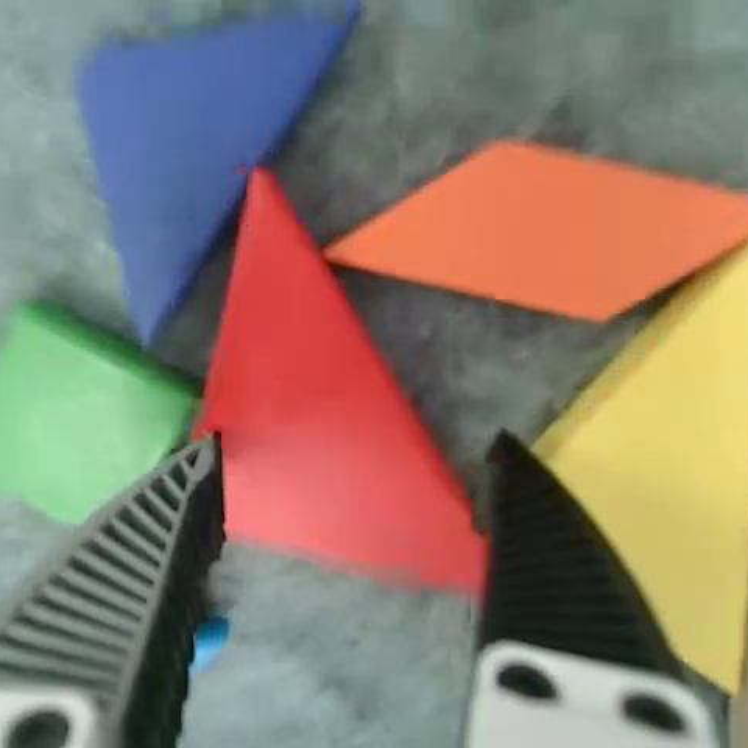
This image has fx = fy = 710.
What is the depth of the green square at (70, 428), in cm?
12.3
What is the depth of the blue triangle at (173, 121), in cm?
10.4
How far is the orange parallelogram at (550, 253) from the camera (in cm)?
10.5
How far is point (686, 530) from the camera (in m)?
0.131
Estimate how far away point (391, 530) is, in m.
0.123
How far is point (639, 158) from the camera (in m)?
0.114
